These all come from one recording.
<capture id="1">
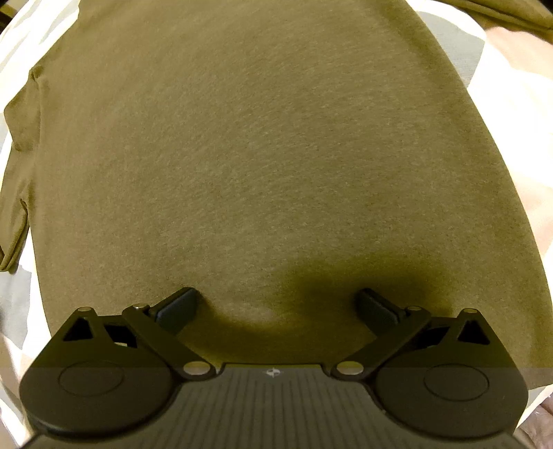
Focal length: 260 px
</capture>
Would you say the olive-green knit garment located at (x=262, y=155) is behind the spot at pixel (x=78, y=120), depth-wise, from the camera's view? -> No
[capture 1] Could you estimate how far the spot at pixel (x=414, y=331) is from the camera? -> 0.071 m
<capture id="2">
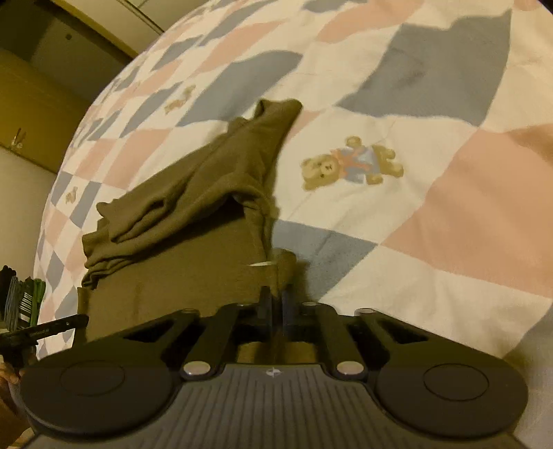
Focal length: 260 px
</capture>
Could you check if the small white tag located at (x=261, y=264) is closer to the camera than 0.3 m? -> Yes
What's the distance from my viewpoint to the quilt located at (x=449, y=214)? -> 0.140 m
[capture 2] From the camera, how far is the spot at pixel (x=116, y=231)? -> 0.253 m
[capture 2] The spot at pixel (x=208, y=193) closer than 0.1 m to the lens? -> No
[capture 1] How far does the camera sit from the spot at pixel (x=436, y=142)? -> 0.123 m
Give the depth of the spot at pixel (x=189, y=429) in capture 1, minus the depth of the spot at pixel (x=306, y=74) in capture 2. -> -0.211 m
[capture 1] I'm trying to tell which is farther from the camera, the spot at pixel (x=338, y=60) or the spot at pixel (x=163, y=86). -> The spot at pixel (x=163, y=86)
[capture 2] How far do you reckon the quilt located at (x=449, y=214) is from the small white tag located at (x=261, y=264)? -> 0.130 m
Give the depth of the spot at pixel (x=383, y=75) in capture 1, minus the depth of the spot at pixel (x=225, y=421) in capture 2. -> 0.089 m
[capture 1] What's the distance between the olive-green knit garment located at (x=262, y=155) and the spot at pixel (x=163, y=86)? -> 0.099 m
